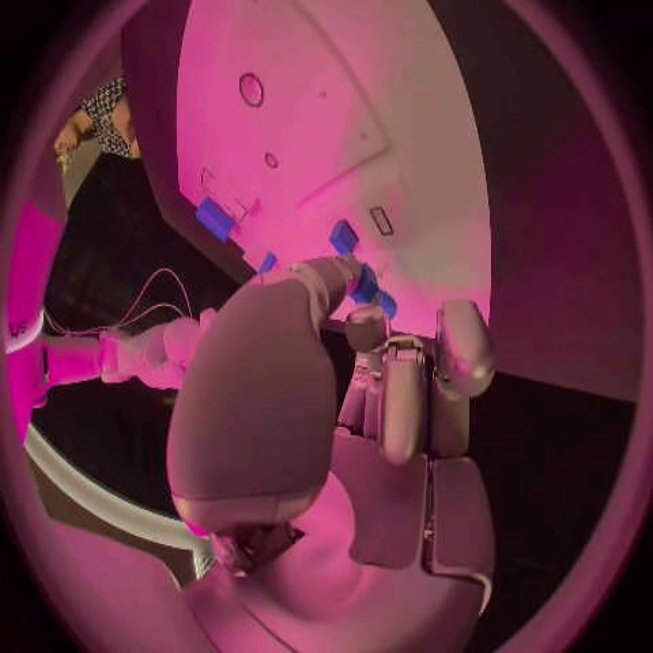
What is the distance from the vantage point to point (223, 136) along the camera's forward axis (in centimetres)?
12.0

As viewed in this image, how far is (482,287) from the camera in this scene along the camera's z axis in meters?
0.127

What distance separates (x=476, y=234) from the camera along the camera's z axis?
0.322ft

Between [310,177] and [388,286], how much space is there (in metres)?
0.121

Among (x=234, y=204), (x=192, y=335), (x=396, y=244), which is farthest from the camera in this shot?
(x=192, y=335)

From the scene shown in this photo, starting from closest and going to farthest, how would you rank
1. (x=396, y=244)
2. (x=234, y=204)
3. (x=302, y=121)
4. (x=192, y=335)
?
(x=302, y=121)
(x=396, y=244)
(x=234, y=204)
(x=192, y=335)

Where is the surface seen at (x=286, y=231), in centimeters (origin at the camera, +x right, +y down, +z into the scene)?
(-5.0, -9.1, 20.6)

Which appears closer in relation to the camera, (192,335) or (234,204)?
(234,204)

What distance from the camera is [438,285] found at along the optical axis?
0.155 metres

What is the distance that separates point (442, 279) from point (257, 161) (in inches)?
7.36

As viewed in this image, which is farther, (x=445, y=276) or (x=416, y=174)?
(x=445, y=276)

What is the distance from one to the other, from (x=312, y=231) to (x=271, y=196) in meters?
0.052

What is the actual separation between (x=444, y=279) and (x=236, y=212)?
0.767 feet

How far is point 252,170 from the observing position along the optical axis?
0.475 feet

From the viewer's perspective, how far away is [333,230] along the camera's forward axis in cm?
15.4

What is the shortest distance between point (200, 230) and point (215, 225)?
0.208 m

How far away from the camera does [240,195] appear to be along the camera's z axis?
169 millimetres

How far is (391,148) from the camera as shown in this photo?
0.290 ft

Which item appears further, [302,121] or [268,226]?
[268,226]

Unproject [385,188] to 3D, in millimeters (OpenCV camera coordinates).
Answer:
(40, -77, 111)

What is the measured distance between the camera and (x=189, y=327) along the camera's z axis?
10.58 inches

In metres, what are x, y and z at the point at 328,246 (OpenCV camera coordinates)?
(0.000, -0.069, 0.191)

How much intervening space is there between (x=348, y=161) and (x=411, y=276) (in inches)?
4.10
